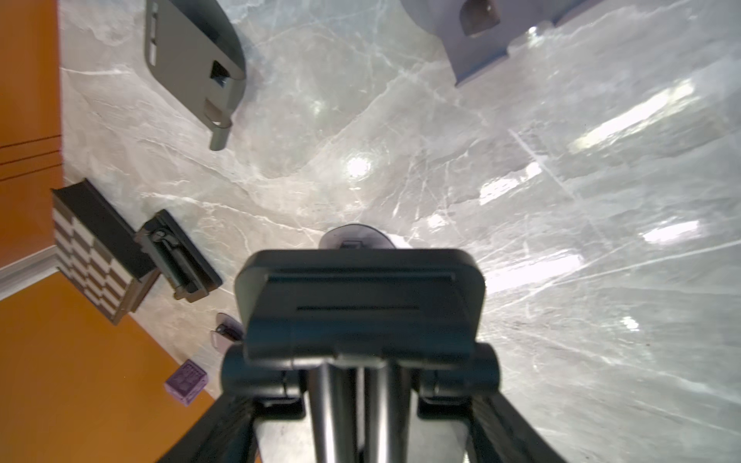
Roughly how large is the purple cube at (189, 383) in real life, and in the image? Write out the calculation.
Real size: about 6.7 cm
Edges: (175, 371), (199, 392)
Apparent size = sqrt((199 - 175)^2 + (392 - 371)^2) = 32 px
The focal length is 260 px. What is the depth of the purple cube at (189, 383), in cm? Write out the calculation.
Depth = focal length * real size / apparent size = 260 * 6.7 / 32 = 54.4 cm
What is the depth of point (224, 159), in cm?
24.1
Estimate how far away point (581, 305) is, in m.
0.168
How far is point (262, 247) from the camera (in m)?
0.281
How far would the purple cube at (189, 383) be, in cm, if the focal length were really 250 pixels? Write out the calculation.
Depth = focal length * real size / apparent size = 250 * 6.7 / 32 = 52.3 cm
